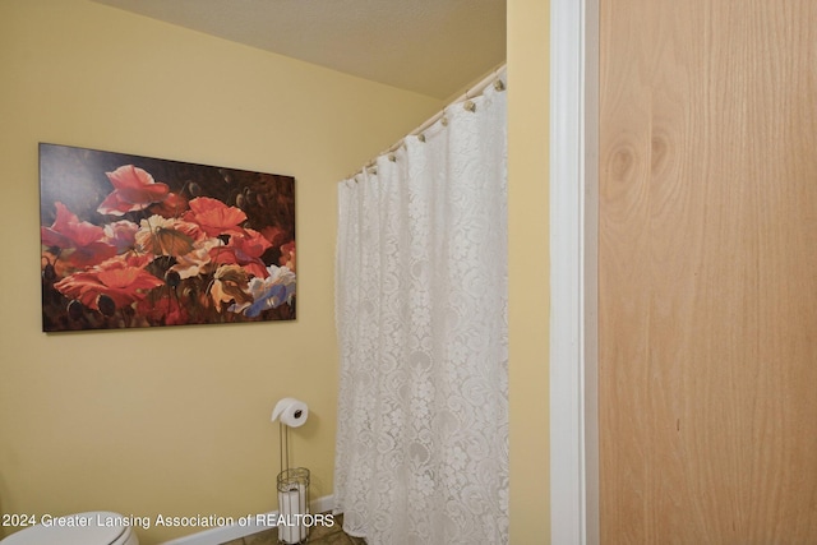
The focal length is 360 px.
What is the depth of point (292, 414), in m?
1.746
